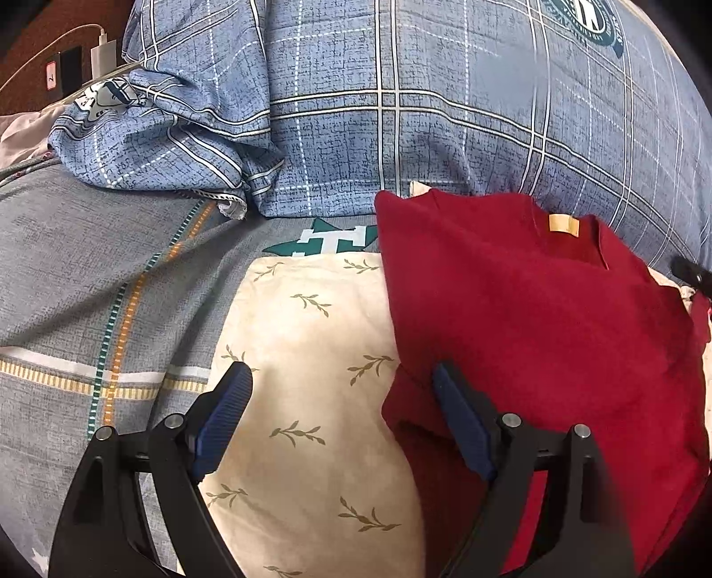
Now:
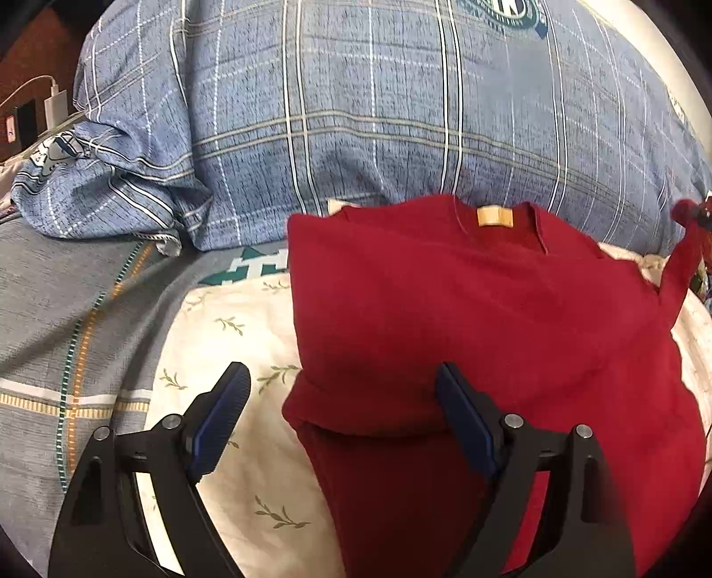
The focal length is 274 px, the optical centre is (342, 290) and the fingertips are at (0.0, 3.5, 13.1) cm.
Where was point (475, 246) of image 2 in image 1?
[546, 252]
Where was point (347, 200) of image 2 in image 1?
[429, 184]
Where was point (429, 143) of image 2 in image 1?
[516, 141]
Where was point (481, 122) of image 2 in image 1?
[564, 130]
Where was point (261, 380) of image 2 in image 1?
[354, 370]
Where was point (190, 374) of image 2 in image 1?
[262, 354]
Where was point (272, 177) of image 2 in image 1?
[354, 148]
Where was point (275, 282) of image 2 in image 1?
[359, 261]
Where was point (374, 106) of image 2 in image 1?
[468, 94]
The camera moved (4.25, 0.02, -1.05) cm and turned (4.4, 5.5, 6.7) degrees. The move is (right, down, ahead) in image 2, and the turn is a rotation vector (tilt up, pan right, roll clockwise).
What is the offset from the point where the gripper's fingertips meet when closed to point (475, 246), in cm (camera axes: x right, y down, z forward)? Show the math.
Same point in image 1: (546, 252)
Lens distortion: too large to triangulate
Estimated depth ~ 22.4 cm
Right of the camera ~ 11.9 cm
Down from the camera ~ -3.9 cm
Offset = (right, down, depth) - fingertips = (11.9, -3.9, 22.4) - (0.0, 3.5, 13.1) = (11.9, -7.4, 9.3) cm
If I closed now, would that point be between the fingertips? no
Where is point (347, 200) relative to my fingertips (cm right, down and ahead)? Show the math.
Same point in image 1: (429, 184)
Lens distortion: too large to triangulate
Estimated depth ~ 25.6 cm
Right of the camera ~ 0.4 cm
Down from the camera ~ -8.8 cm
Offset = (right, down, depth) - fingertips = (0.4, -8.8, 25.6) - (0.0, 3.5, 13.1) = (0.4, -12.3, 12.5) cm
If I closed now, would that point be between the fingertips? no
